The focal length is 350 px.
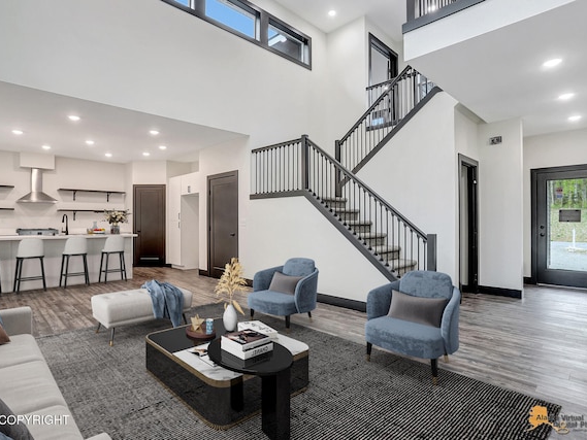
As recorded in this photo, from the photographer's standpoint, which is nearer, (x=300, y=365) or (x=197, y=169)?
(x=300, y=365)

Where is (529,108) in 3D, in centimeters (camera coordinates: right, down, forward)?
(379, -179, 567)

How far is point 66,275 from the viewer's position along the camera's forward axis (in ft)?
22.2

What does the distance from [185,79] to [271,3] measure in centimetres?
313

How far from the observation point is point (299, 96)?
8.11 m

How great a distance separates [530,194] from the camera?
24.7 feet

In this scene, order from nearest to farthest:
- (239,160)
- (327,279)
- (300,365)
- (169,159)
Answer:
(300,365)
(327,279)
(239,160)
(169,159)

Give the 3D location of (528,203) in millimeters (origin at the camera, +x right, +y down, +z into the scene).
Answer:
(5008, -353, 7515)

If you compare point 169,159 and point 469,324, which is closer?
point 469,324

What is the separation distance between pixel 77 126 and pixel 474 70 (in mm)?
6348

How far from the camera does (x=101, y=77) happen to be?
16.5ft

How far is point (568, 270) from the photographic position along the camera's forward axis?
7.09 meters

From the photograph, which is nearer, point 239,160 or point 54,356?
point 54,356

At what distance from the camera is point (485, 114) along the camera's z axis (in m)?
5.99

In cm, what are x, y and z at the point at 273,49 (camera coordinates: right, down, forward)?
(-43, -366, 747)

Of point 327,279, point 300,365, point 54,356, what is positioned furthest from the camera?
point 327,279

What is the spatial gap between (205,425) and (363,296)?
3358 millimetres

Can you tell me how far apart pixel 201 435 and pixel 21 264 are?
6.03m

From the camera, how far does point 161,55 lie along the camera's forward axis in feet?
18.6

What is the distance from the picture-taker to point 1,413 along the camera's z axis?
3.53 feet

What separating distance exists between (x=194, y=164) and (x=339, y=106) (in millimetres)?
4725

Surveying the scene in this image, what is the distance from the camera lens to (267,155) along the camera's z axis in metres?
7.09

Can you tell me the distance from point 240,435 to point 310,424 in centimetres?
46
